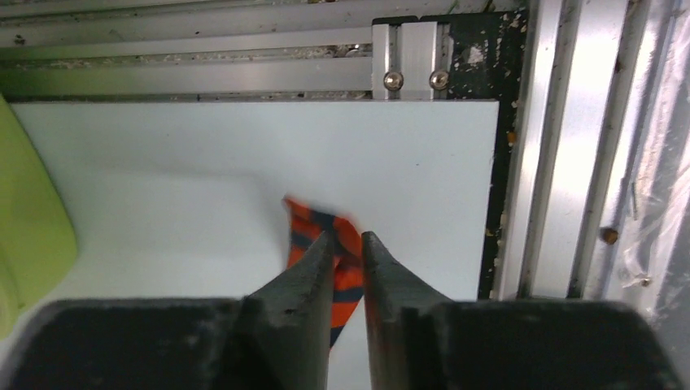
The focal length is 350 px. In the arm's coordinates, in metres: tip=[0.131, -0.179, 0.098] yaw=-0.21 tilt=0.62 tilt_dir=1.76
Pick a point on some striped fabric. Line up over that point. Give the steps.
Striped fabric: at (310, 221)
Where the gripper would land: (385, 180)
Error right in the picture ≈ -0.054 m
Error up in the picture ≈ -0.035 m
Picture right, in the arm's axes = (cos(yaw), sin(yaw)) = (cos(-0.21), sin(-0.21)) = (0.978, -0.208)
Picture up, in the arm's axes = (-sin(yaw), cos(yaw)) = (0.208, 0.978)
Move = error right · picture right + error up · picture up = -0.054 · (0.978, -0.208) + (-0.035) · (0.208, 0.978) = (-0.060, -0.023) m
Goal = tip + move = (0.131, -0.179) + (-0.060, -0.023) = (0.071, -0.202) m
Length of the move = √((-0.060)² + (-0.023)²) = 0.064 m
Lined up before moving (within 0.02 m)? 0.064 ≥ 0.02, so no
